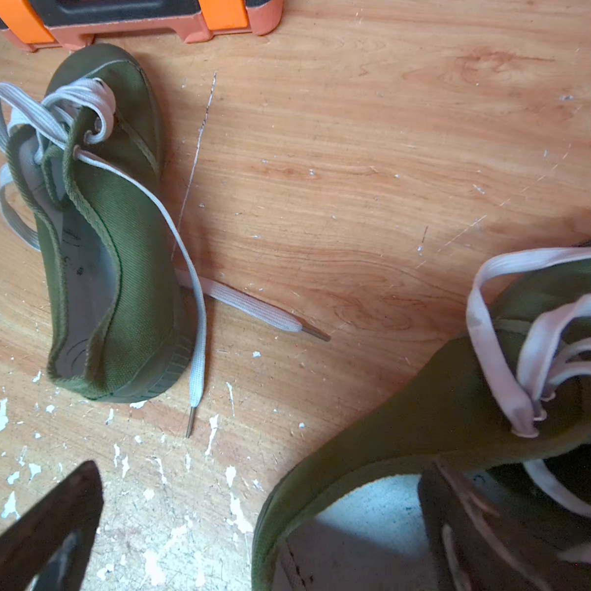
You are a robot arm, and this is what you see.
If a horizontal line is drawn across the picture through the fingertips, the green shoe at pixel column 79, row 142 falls above it.
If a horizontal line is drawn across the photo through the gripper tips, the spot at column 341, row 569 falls below it.
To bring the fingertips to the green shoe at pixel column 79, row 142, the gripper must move 0.101m left, 0.074m up and 0.127m forward.
